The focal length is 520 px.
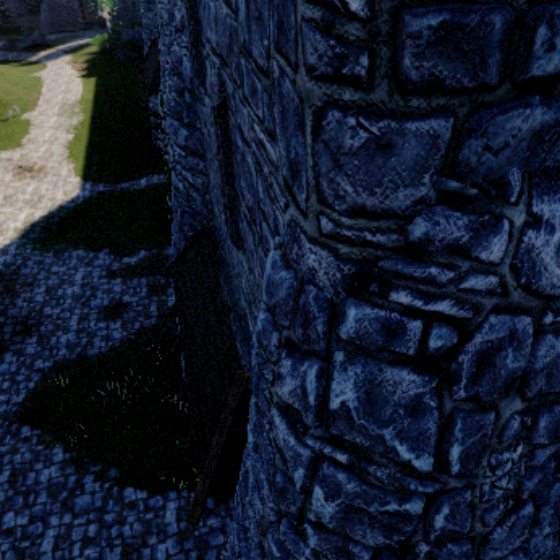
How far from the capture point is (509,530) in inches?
140

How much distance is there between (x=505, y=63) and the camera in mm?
2354

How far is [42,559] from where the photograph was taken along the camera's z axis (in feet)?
37.9

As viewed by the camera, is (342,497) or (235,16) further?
(235,16)

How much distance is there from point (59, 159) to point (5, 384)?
57.3 feet

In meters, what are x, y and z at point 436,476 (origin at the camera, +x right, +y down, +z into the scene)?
(0.92, 1.16, 2.99)

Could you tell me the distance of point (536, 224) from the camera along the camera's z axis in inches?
105

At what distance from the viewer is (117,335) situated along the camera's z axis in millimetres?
17818

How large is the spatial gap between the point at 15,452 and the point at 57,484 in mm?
1789

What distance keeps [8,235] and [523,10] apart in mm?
24501

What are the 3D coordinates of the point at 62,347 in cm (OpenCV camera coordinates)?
(-725, 227, 1745)

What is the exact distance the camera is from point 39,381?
16155 mm

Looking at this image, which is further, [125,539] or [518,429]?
[125,539]

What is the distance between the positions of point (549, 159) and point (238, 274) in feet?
17.3

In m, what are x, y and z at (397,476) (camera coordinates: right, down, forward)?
(0.69, 1.16, 2.99)

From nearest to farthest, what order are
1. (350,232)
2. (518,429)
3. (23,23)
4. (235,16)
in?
(350,232) < (518,429) < (235,16) < (23,23)

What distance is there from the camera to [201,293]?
962cm

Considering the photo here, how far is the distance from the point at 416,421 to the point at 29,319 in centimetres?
1840

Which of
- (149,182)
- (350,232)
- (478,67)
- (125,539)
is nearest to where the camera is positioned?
(478,67)

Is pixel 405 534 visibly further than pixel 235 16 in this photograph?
No

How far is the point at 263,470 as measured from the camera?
14.6 feet

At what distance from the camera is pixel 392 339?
9.52 feet

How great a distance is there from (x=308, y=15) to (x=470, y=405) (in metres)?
2.20
